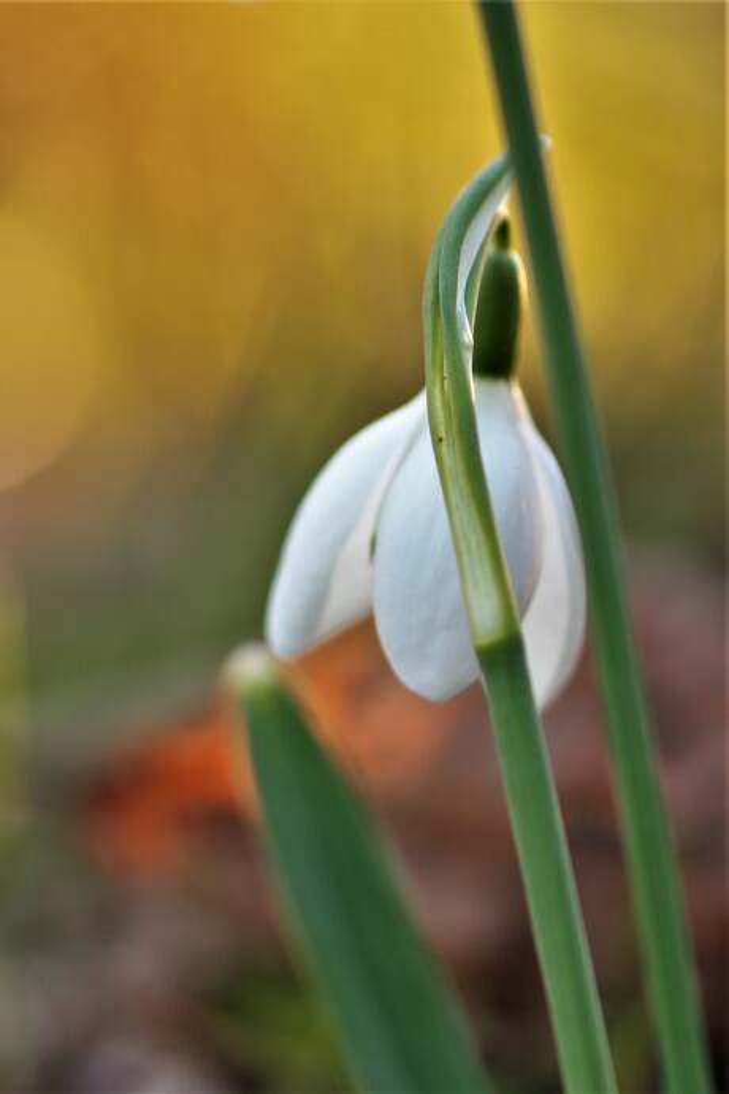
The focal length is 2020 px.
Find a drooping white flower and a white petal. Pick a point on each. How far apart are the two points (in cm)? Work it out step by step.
Drooping white flower: pixel (414, 544), depth ≈ 12.4 cm
White petal: pixel (430, 549), depth ≈ 12.3 cm
Gap in the image plane ≈ 0.1 cm
Depth gap = 12.4 − 12.3 = 0.1 cm
Total distance = √(gap in the image plane² + depth gap²) = √(0.1² + 0.1²) = 0.1 cm
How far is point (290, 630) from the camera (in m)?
0.136
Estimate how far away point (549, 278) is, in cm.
13.4
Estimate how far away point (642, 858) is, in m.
0.143
